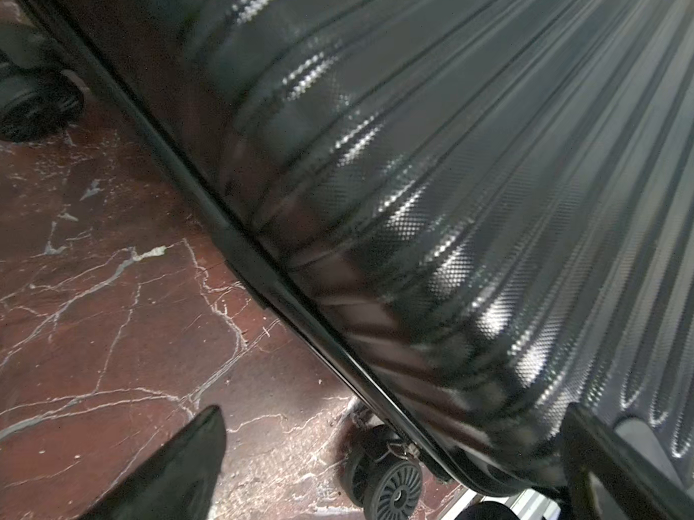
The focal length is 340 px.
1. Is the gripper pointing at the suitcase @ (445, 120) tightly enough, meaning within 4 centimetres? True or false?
False.
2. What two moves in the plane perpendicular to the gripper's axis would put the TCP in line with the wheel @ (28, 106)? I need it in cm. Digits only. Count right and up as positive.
[-22.0, 5.7]
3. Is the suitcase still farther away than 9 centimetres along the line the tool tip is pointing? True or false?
False.
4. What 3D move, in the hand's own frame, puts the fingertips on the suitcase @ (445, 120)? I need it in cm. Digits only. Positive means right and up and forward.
[1.7, 6.7, 4.9]
